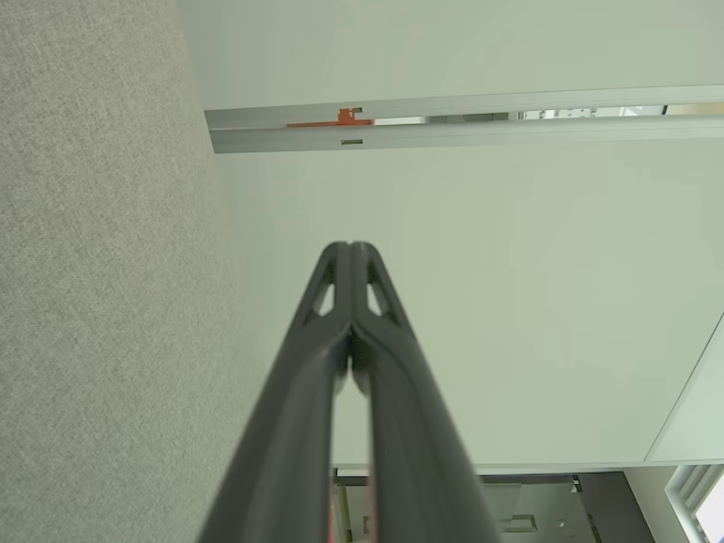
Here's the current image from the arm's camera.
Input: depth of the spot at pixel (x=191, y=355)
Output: It's 14 in away.
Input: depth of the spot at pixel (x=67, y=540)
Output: It's 8 in away.
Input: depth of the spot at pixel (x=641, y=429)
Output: It's 45 in away.
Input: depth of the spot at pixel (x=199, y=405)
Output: It's 14 in away.
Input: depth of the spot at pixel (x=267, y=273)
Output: It's 35 in away.
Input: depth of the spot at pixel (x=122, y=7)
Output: It's 10 in away.
